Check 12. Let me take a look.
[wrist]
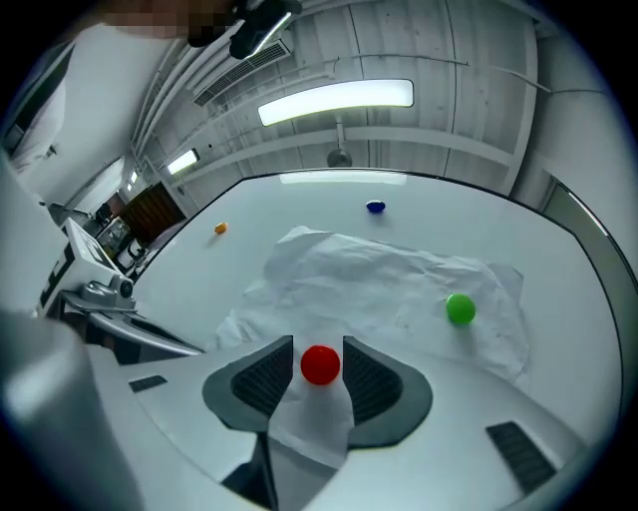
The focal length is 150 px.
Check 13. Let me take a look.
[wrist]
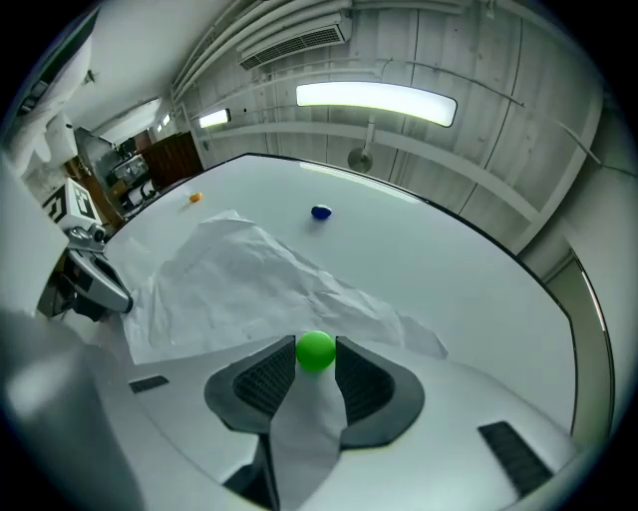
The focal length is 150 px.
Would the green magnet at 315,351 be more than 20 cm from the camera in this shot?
no

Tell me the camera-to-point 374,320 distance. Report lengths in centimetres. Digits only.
12.0

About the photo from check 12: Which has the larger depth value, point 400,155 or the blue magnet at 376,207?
point 400,155

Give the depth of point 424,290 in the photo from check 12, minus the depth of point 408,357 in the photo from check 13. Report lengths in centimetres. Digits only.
2.7

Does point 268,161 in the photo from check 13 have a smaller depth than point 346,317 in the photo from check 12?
no

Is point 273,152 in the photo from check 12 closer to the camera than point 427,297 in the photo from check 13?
no

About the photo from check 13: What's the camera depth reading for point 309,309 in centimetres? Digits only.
12.7

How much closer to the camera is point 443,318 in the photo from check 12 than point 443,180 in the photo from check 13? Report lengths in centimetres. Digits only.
85.0

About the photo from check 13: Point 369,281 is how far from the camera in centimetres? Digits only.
14.4

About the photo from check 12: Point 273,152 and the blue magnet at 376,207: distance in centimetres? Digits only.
176.5

